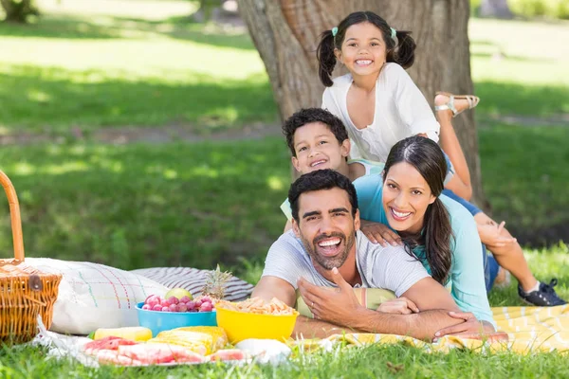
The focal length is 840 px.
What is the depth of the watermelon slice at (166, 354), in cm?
335.4
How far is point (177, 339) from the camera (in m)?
3.531
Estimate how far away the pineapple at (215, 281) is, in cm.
414.5
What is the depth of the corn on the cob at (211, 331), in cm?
367.0
